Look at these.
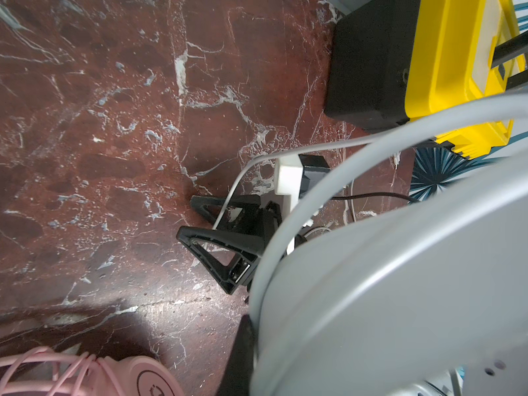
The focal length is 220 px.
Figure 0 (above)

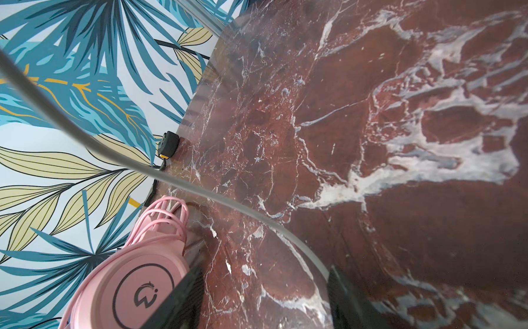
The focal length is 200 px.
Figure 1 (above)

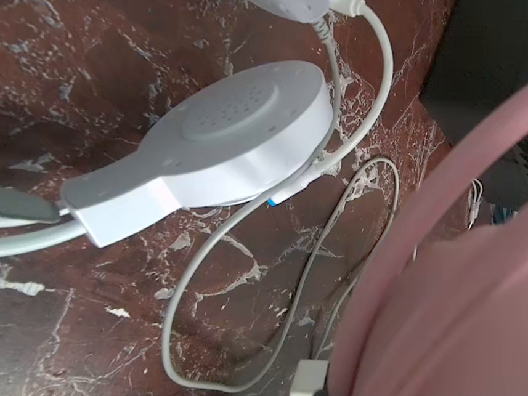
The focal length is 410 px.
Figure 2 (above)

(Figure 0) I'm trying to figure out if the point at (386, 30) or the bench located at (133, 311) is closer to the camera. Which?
Closer: the bench located at (133, 311)
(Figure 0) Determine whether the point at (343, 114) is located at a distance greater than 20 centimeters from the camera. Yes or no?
Yes.
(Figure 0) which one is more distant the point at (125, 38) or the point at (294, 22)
the point at (294, 22)
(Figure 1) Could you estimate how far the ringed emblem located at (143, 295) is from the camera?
Close to 18.9 centimeters.
